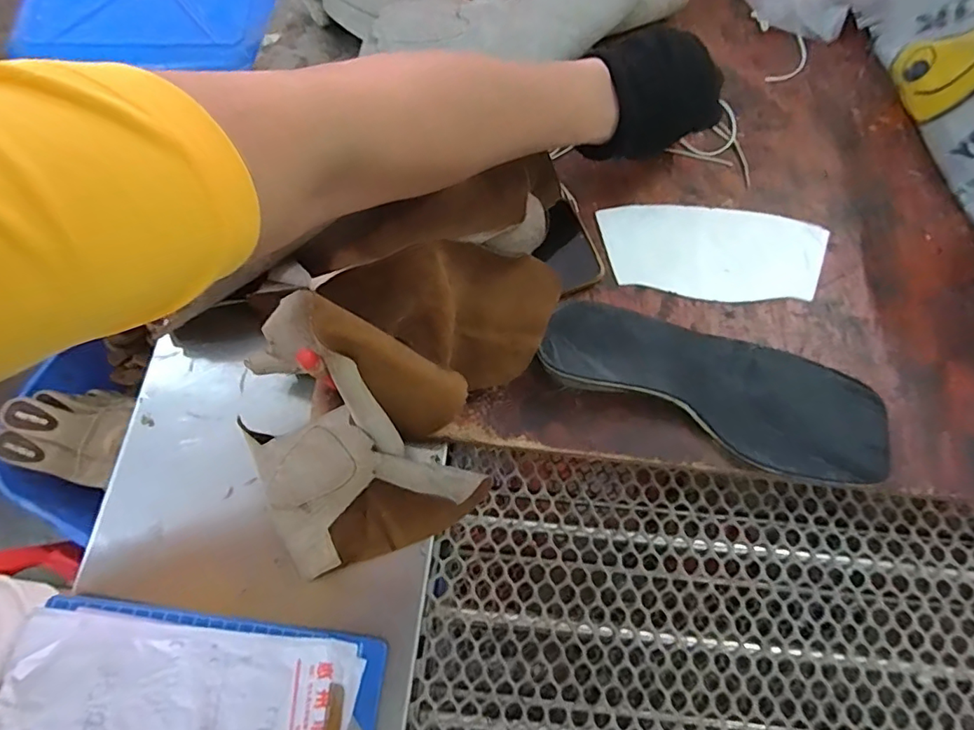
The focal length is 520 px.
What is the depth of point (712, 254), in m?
0.406
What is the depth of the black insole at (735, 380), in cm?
35.4
